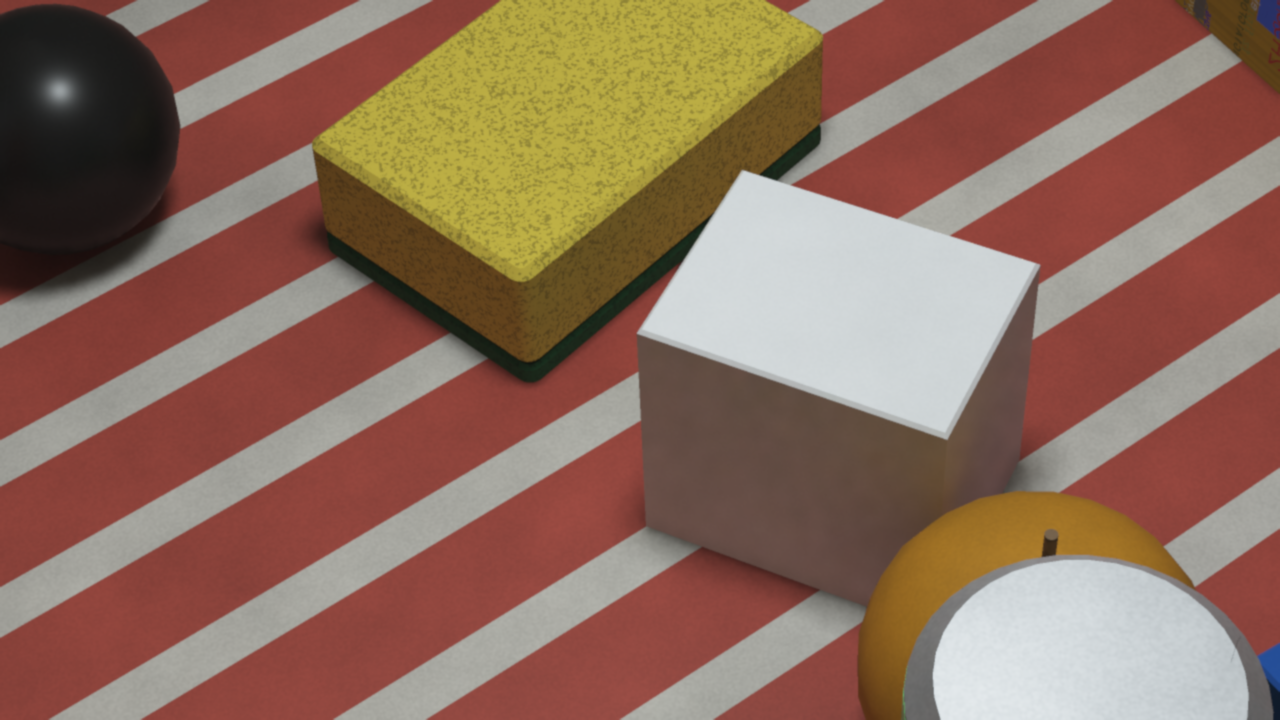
At what distance from the camera does the ball @ [79, 129] appear?
61.5 centimetres
Work out how far the block @ [829, 384] is from the camera's viewpoint.
53.9 centimetres
Tell me the distance from the viewpoint to the sponge @ [563, 160].
61.9 centimetres
Give the 3D distance separating the sponge @ [563, 160] and pixel [958, 568].
15.3 centimetres
How far apart, point to point, are the ball @ [79, 129] and the block @ [829, 384]?
18.4 centimetres
What's the z-distance of pixel [201, 359] from the camera?
63.2 centimetres
How far from pixel [984, 370] is pixel [201, 359]?
18.8 centimetres
Can you estimate how far pixel [29, 493] is from pixel [150, 271]?
6.8 centimetres
